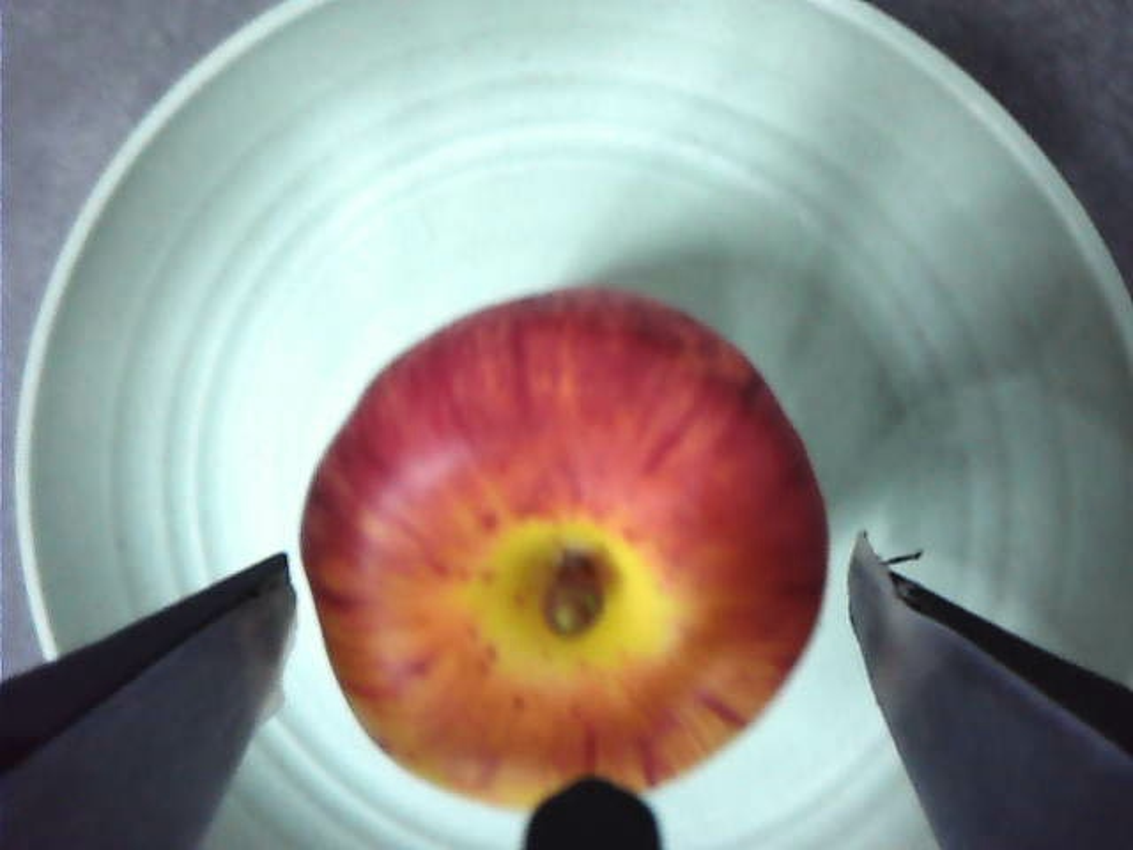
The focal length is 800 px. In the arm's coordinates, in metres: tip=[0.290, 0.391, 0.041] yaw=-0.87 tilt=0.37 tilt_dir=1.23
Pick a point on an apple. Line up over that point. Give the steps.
Apple: at (562, 585)
Spot straight below the gripper: (579, 576)
Error right in the picture ~ 0.005 m (as if seen from straight overhead; perspective puts the point's pixel left of the landing spot)
Error up in the picture ~ 0.009 m
Picture right, in the arm's axes = (cos(yaw), sin(yaw)) = (cos(-0.87), sin(-0.87)) = (0.645, -0.764)
Picture up, in the arm's axes = (-sin(yaw), cos(yaw)) = (0.764, 0.645)
Move = error right * picture right + error up * picture up = 0.005 * (0.645, -0.764) + 0.009 * (0.764, 0.645) = (0.010, 0.002) m
Goal = tip + move = (0.290, 0.391) + (0.010, 0.002) = (0.300, 0.393) m
Distance to move = sqrt(0.010**2 + 0.002**2) = 0.010 m
Already lined up (within 0.02 m)? 0.010 < 0.02, so yes
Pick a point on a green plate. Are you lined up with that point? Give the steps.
Green plate: at (215, 264)
Spot straight below the gripper: (579, 576)
Error right in the picture ~ -0.072 m
Error up in the picture ~ 0.054 m
Picture right, in the arm's axes = (cos(yaw), sin(yaw)) = (cos(-0.87), sin(-0.87)) = (0.645, -0.764)
Picture up, in the arm's axes = (-sin(yaw), cos(yaw)) = (0.764, 0.645)
Move = error right * picture right + error up * picture up = -0.072 * (0.645, -0.764) + 0.054 * (0.764, 0.645) = (-0.005, 0.090) m
Goal = tip + move = (0.290, 0.391) + (-0.005, 0.090) = (0.285, 0.481) m
Distance to move = sqrt((-0.005)**2 + 0.090**2) = 0.090 m
Lined up (within 0.02 m)? 0.090 >= 0.02, so no
